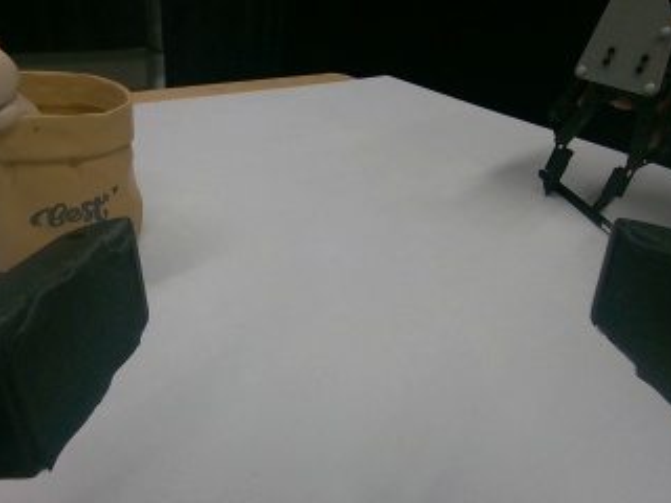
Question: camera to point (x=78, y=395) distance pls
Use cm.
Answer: 6.8 cm from the camera.

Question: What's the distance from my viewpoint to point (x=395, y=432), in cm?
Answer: Around 17.4 cm.

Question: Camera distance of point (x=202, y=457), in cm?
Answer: I'd estimate 15.3 cm.

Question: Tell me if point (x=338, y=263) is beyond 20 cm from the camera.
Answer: Yes

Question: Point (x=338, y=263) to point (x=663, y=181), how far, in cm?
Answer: About 44.2 cm, straight-line.

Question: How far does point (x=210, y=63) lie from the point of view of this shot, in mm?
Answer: Approximately 2416 mm.

